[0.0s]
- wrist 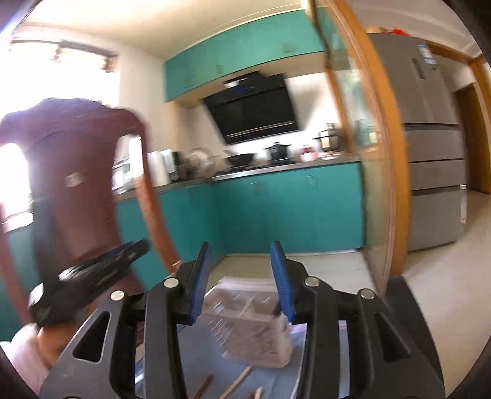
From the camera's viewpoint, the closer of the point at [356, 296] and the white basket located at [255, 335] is the point at [356, 296].
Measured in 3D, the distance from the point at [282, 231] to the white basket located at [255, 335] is 53.7 inches.
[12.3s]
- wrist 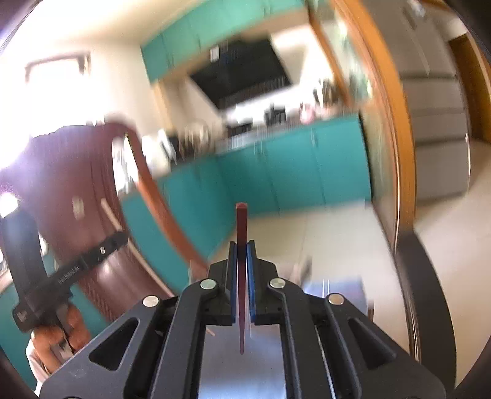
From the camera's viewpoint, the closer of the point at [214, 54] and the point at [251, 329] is the point at [251, 329].
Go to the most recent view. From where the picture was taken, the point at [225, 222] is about 66.0 inches away.
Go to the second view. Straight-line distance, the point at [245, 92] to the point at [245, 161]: 29.2 inches.
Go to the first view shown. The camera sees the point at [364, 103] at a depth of 33.5 inches.
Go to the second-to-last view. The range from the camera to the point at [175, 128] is 75.2 inches.
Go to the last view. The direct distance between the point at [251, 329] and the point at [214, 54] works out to 81.9 inches.
